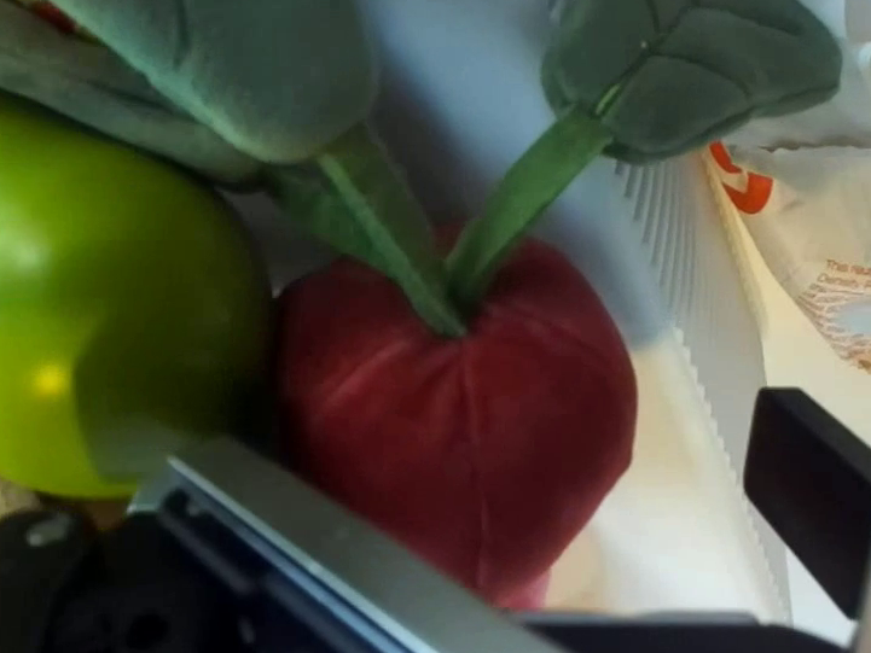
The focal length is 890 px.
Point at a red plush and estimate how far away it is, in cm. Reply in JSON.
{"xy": [463, 423], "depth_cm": 13.8}
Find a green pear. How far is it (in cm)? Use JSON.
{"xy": [48, 277], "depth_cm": 13.1}
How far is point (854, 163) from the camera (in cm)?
21.9
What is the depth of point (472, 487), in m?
0.136
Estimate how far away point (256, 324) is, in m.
0.152
